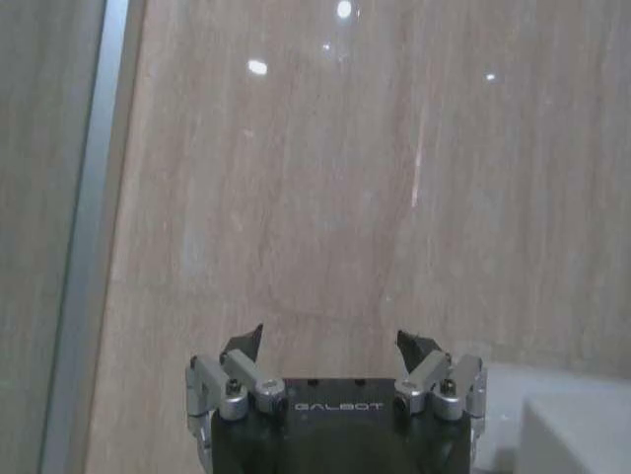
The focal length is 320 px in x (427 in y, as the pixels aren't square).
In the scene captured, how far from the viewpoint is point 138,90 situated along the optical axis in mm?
483

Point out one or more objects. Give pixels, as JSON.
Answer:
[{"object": "back wall", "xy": [330, 345]}]
